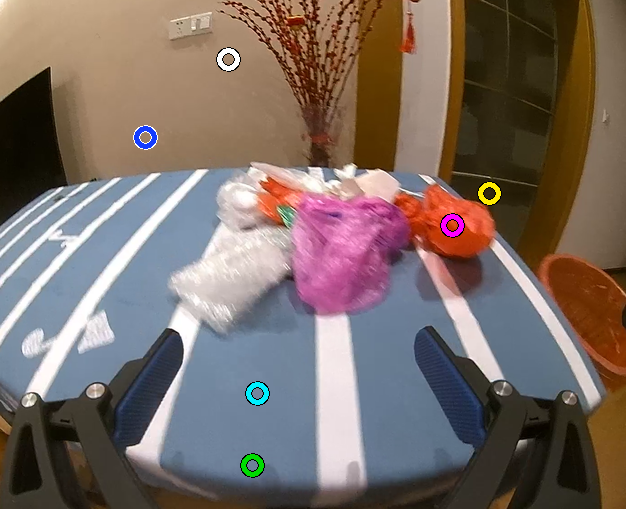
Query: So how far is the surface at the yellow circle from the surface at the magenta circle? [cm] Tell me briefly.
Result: Close to 143.0 cm.
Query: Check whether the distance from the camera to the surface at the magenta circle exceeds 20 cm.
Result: Yes
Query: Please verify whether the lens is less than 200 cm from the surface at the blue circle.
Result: Yes
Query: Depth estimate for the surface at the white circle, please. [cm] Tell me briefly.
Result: I'd estimate 76.9 cm.
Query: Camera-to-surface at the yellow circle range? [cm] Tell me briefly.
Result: Close to 137.1 cm.
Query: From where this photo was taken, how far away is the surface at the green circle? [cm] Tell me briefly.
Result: Around 13.1 cm.
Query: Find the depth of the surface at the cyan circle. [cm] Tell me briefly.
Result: Close to 17.6 cm.
